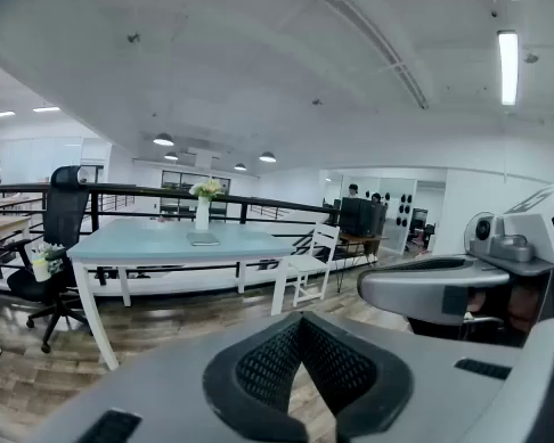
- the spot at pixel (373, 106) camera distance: 3.24m
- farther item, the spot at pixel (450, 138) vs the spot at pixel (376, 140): the spot at pixel (376, 140)
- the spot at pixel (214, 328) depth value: 1.23m
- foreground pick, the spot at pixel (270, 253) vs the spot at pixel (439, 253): the spot at pixel (270, 253)
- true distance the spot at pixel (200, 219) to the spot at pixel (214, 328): 0.87m
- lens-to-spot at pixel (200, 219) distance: 1.23m
